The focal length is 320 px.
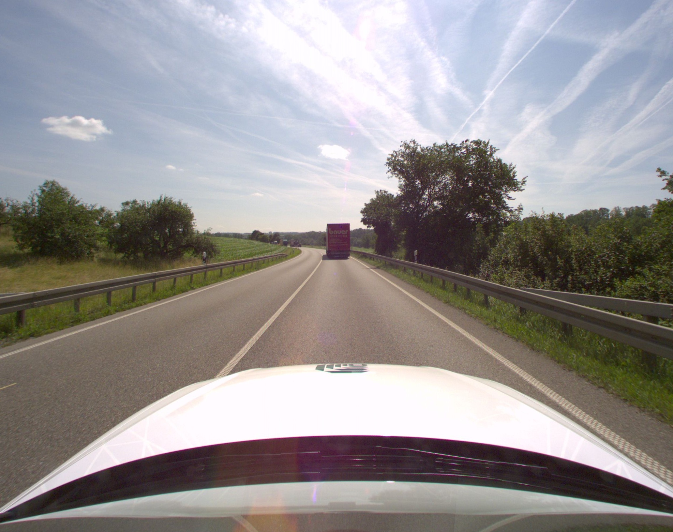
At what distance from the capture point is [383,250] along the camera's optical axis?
120 ft

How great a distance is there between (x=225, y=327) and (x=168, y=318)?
5.88ft

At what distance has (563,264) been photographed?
9860mm

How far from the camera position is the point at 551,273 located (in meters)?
9.94

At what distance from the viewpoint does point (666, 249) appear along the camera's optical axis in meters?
8.39

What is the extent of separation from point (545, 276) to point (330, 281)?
25.9ft

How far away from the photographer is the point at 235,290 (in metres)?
11.2

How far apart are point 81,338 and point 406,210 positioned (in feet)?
74.1

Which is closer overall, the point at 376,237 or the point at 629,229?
the point at 629,229

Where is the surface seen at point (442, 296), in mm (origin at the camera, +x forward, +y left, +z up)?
(8851, -2956, -815)

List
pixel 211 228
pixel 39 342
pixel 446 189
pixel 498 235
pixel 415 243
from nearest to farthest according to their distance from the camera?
1. pixel 39 342
2. pixel 498 235
3. pixel 446 189
4. pixel 415 243
5. pixel 211 228

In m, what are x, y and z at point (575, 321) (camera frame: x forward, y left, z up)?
(4.48, -3.34, -0.76)

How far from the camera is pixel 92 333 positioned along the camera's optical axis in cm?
593

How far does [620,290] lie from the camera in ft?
25.8

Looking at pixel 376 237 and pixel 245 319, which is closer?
pixel 245 319

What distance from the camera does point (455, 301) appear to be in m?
7.97

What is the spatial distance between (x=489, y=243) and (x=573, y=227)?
26.7 feet

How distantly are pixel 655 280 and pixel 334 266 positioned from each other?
689 inches

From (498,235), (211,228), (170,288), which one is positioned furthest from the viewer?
(211,228)

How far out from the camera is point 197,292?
1097 centimetres

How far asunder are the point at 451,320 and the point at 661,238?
21.3 feet

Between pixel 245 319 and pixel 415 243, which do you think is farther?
pixel 415 243

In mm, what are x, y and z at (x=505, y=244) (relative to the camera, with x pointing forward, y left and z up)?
(14321, -7694, 978)
